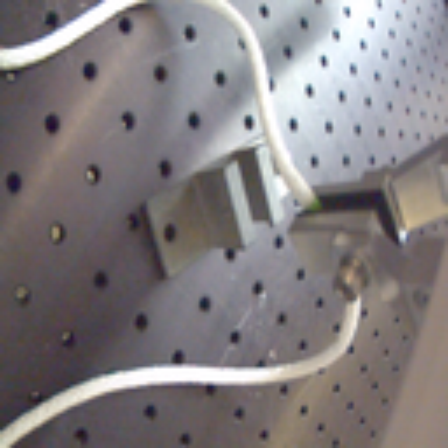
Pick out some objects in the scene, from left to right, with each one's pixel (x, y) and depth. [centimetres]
white cable: [15, 57], 12.1 cm
silver metal bracket: [222, 204], 16.2 cm

